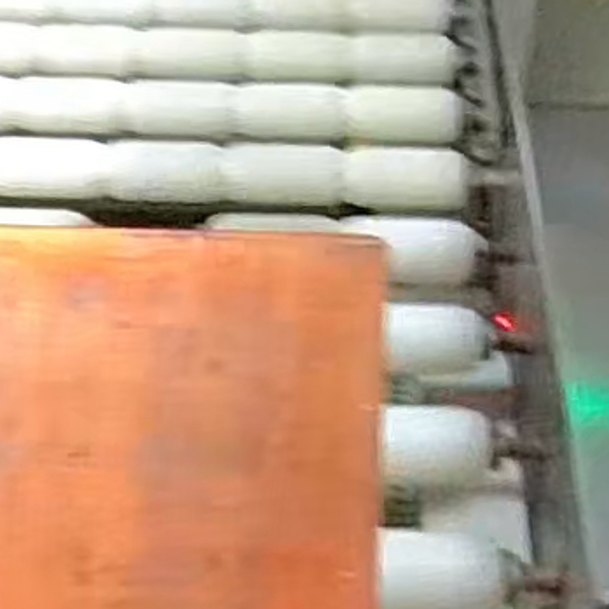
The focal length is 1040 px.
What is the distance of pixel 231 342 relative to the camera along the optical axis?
0.384 meters

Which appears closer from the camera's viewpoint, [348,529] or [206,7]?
[348,529]

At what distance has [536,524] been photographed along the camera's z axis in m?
0.651

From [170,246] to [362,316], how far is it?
7.4 cm

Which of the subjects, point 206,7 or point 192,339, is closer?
point 192,339

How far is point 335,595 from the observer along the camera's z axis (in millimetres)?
394

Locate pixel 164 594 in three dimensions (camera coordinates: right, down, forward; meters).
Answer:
(-0.052, 0.108, 0.403)

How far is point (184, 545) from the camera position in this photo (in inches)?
15.72

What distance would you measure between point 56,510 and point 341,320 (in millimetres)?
127

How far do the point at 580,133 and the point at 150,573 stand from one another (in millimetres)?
425

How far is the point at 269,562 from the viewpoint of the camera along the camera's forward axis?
39.6 centimetres

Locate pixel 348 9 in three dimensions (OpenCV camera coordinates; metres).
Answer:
(0.040, -0.269, 0.929)

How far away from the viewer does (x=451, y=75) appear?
868 millimetres

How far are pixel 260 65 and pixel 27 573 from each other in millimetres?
553

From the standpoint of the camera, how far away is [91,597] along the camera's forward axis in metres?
0.404

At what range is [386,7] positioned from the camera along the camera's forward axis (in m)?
0.927

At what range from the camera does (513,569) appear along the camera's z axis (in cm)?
54.4

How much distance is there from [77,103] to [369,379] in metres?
0.547

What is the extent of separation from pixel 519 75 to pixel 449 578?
361 millimetres

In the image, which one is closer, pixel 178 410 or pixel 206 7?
pixel 178 410

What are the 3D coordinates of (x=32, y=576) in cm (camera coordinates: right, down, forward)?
(-10.1, 10.0, 40.2)
